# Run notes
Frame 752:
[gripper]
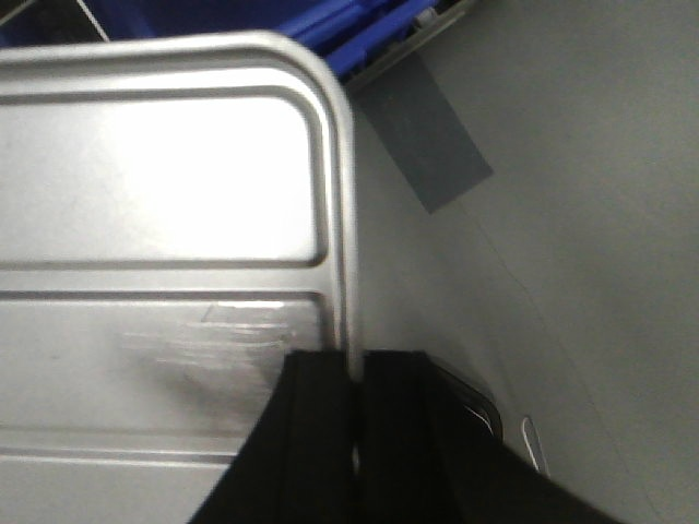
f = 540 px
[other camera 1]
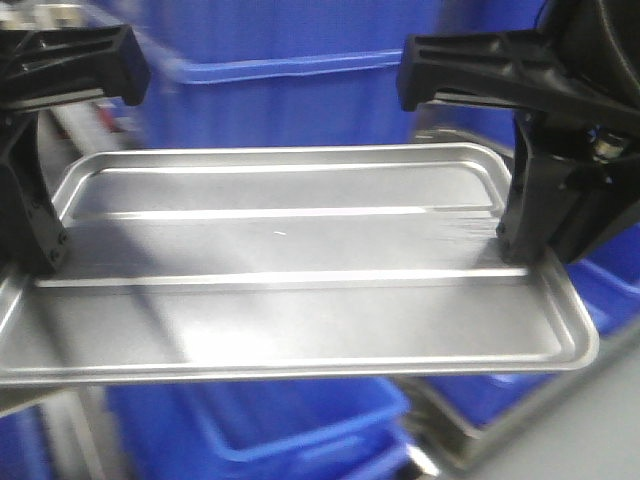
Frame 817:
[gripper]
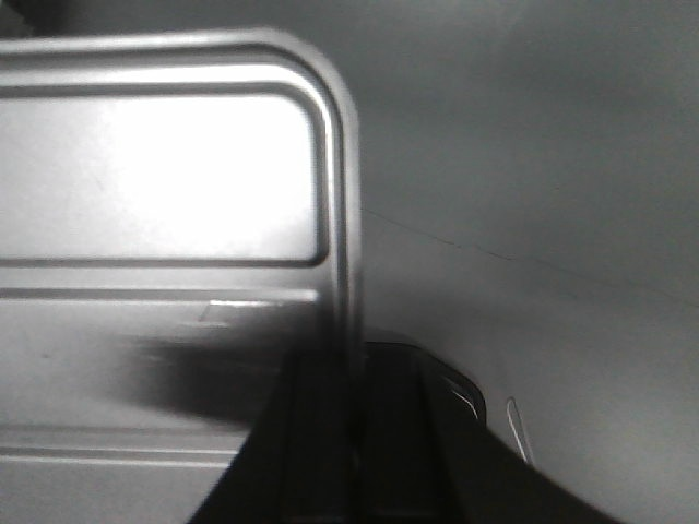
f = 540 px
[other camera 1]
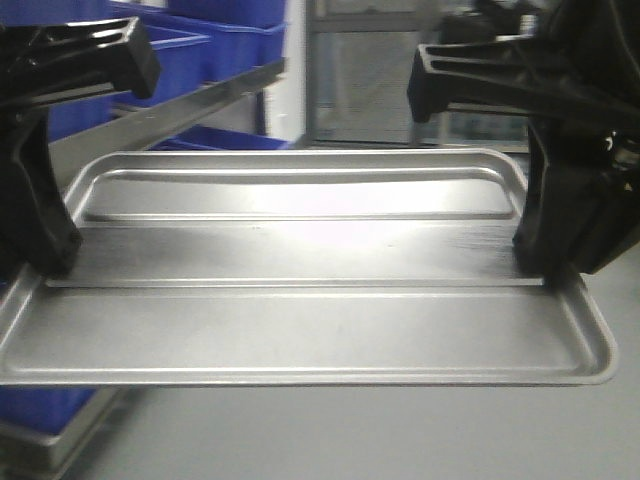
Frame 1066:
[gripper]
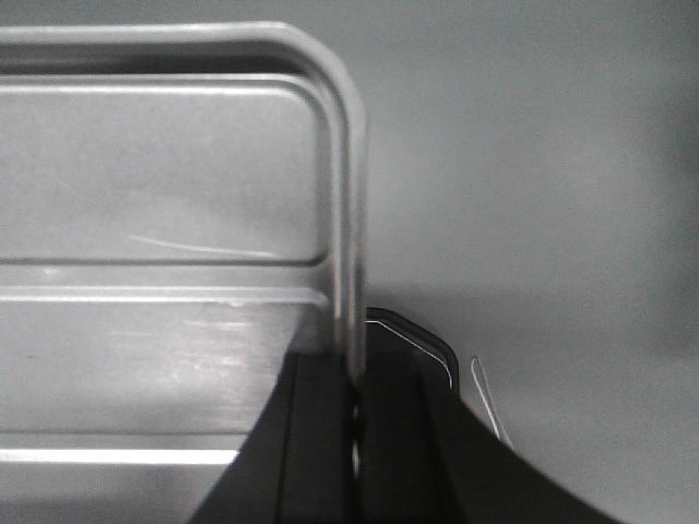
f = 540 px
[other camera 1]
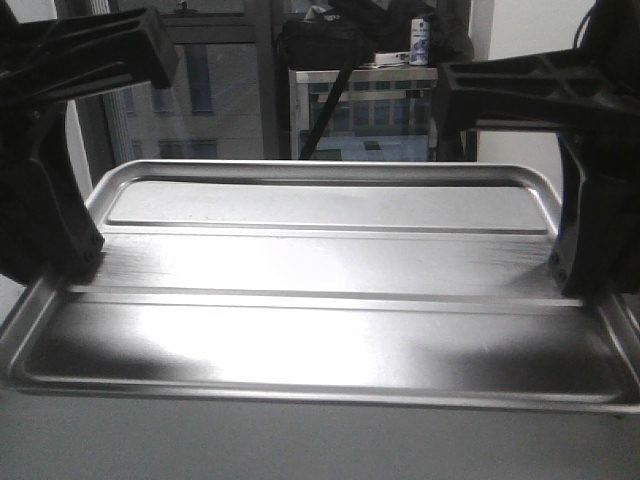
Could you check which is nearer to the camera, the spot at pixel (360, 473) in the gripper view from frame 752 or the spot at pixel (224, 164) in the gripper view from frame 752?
The spot at pixel (360, 473) in the gripper view from frame 752.
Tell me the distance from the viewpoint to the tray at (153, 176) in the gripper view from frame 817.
10.8 cm.
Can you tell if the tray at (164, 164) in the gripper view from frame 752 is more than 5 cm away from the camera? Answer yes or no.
Yes.
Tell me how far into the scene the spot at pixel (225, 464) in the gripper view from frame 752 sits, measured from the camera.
14.3 cm.
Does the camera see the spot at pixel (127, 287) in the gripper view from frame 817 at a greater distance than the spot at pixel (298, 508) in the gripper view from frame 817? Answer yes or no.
Yes.
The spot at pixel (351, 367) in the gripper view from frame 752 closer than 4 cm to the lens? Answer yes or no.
No.
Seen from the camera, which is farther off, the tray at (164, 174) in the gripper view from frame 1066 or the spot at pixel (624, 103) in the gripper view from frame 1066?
The spot at pixel (624, 103) in the gripper view from frame 1066.
